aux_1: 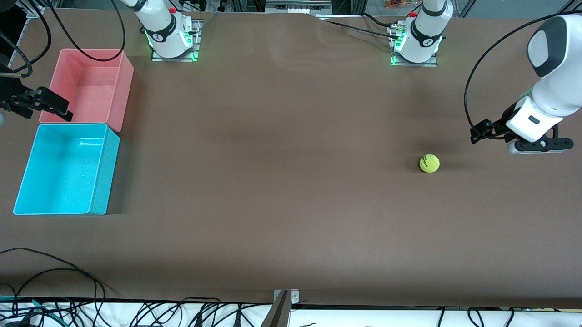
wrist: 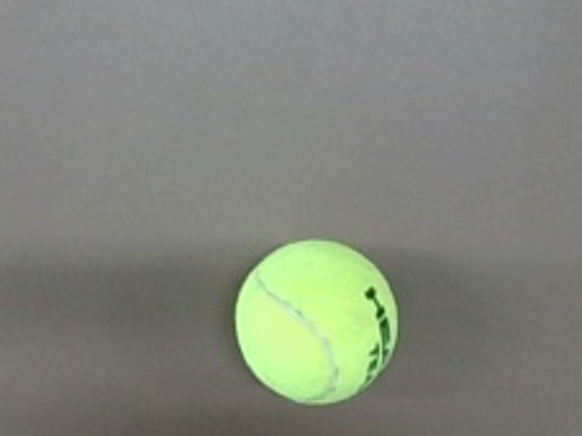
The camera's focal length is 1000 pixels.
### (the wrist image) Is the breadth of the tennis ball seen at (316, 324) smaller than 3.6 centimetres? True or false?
false

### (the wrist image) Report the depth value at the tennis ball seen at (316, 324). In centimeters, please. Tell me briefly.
Approximately 38.8 centimetres.

